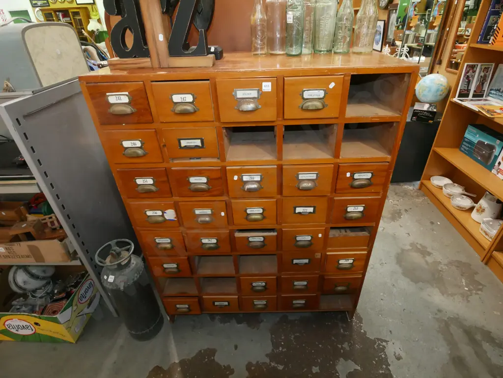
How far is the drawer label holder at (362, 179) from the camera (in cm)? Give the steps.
Opposite edges: (350, 183), (372, 183)
Actual size ≈ 7.9 cm
Apparent size = 372 - 350 = 22 px
Focal length ≈ 260 px
Distance = focal length × actual size / apparent size = 260 × 7.9 / 22 = 93.4 cm
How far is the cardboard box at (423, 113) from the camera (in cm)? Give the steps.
Opposite edges: (412, 112), (436, 112)
Actual size ≈ 21.1 cm
Apparent size = 436 - 412 = 24 px
Distance = focal length × actual size / apparent size = 260 × 21.1 / 24 = 228.6 cm
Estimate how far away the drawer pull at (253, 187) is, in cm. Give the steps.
Opposite edges: (242, 186), (262, 186)
Actual size ≈ 7.0 cm
Apparent size = 262 - 242 = 20 px
Distance = focal length × actual size / apparent size = 260 × 7.0 / 20 = 91.0 cm
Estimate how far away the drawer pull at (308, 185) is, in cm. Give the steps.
Opposite edges: (296, 185), (316, 184)
Actual size ≈ 7.4 cm
Apparent size = √((316 - 296)² + (185 - 184)²) = 20 px
Distance = focal length × actual size / apparent size = 260 × 7.4 / 20 = 96.2 cm
